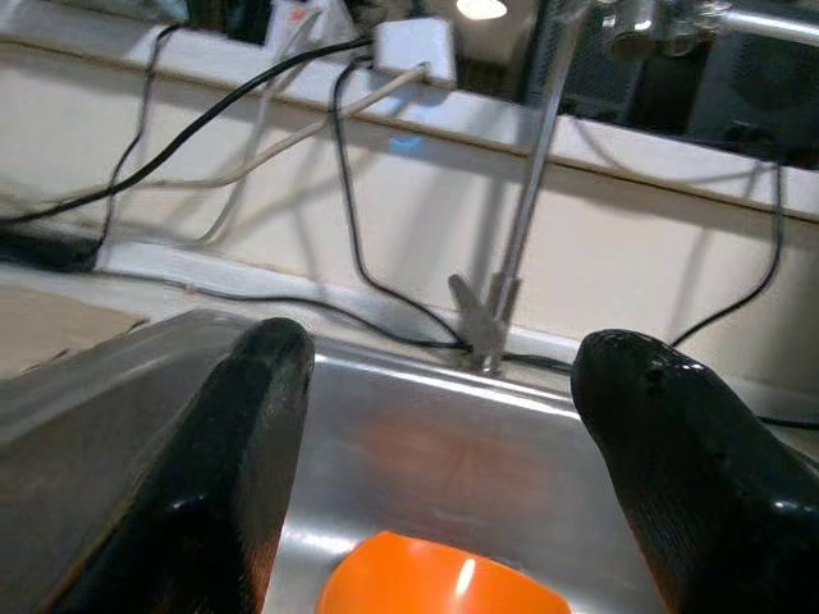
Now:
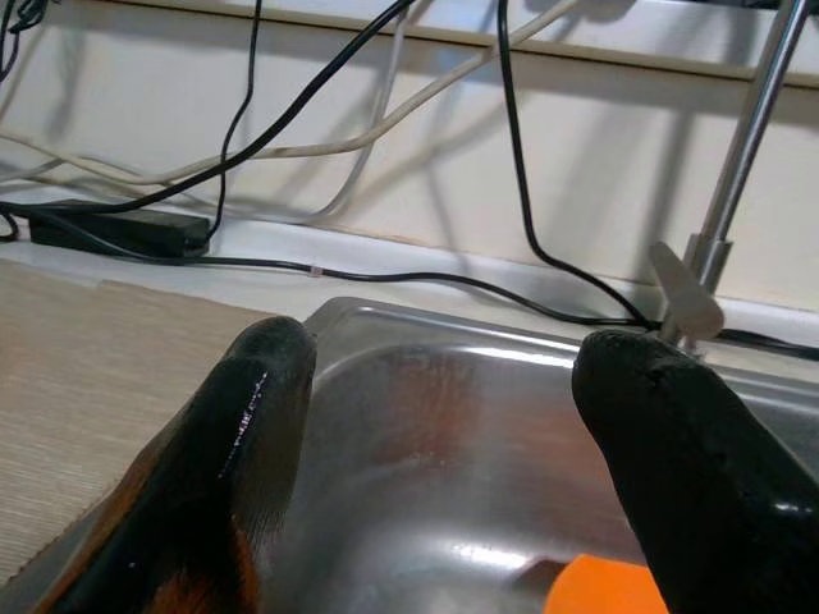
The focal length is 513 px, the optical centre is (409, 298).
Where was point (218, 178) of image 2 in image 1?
[105, 201]
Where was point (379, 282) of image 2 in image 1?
[245, 301]
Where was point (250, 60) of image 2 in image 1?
[143, 106]
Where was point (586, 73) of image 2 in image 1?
[422, 143]
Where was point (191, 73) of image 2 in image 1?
[92, 112]
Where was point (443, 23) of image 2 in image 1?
[302, 93]
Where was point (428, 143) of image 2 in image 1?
[295, 188]
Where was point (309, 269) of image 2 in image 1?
[184, 286]
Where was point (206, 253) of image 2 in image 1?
[94, 267]
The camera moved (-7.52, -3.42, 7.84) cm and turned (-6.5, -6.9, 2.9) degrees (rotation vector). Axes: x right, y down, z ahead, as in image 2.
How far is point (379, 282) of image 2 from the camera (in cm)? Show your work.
Match in image 1: (245, 301)
Lens distortion: small
With the camera's turn undone = (245, 301) rotated by (6.5, 6.9, -2.9) degrees = (309, 250)
Shift in x = 309 − 379 = -70 px
Pixels from centre = 309 − 409 = -100 px
Depth = (focal length × move right − pixels from centre × move ahead) ÷ shift = (513 × (-7.52) − (-100) × 7.84) ÷ (-70) = (-3857.76 − (-784)) ÷ (-70) = -3073.76 ÷ (-70) = 43.9 cm
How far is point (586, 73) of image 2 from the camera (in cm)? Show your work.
Match in image 1: (422, 143)
Lens distortion: small
With the camera's turn undone = (422, 143) rotated by (6.5, 6.9, -2.9) degrees = (476, 73)
Shift in x = 476 − 586 = -110 px
Pixels from centre = 476 − 409 = 67 px
Depth = (focal length × move right − pixels from centre × move ahead) ÷ shift = (513 × (-7.52) − 67 × 7.84) ÷ (-110) = (-3857.76 − 525.28) ÷ (-110) = -4383.04 ÷ (-110) = 39.8 cm
